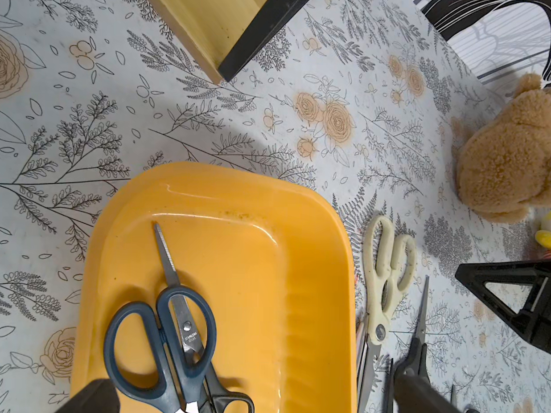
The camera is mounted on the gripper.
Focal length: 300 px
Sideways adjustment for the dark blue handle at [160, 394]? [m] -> Left by 0.053 m.
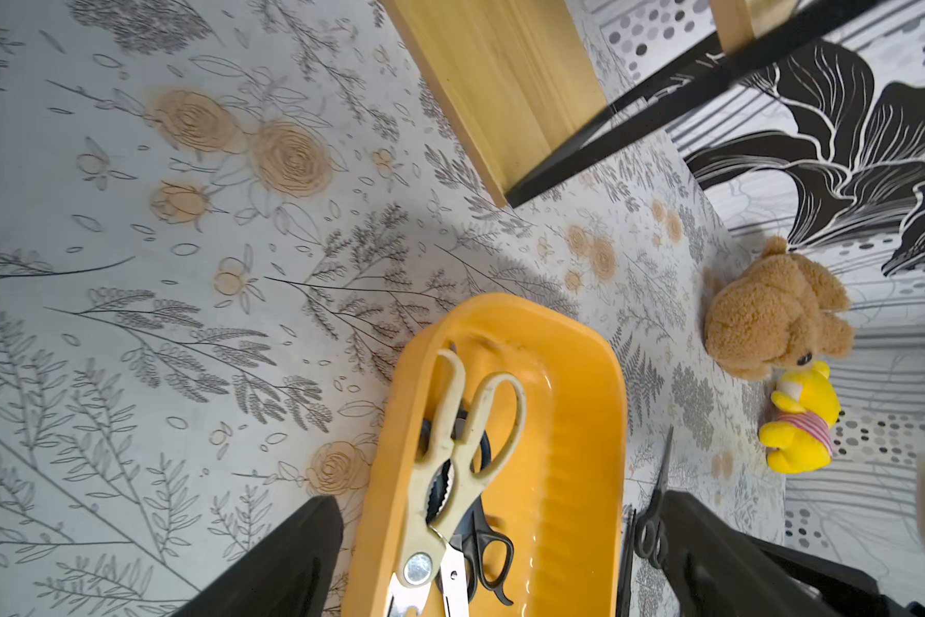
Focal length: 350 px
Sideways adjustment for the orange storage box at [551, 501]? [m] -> Right by 0.044 m.
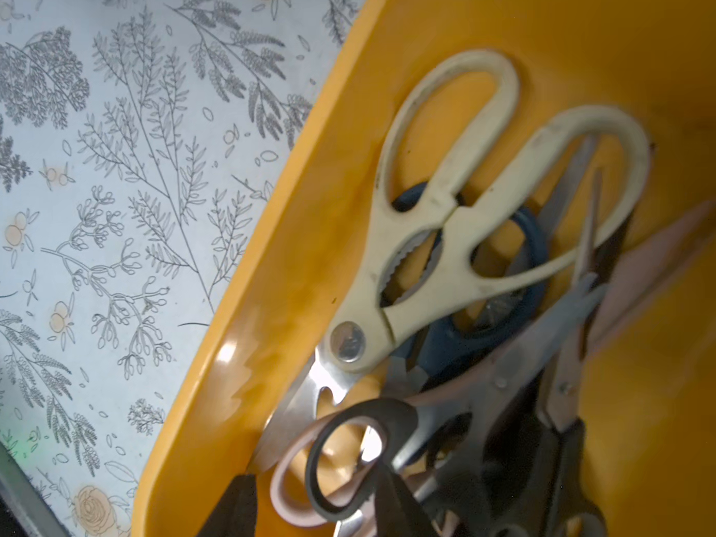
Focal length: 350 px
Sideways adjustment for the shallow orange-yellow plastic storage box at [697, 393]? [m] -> Right by 0.136 m.
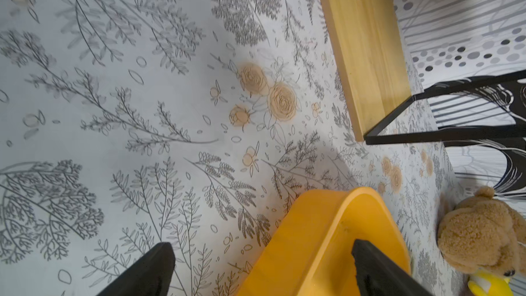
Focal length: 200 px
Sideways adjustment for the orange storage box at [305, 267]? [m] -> Right by 0.031 m.
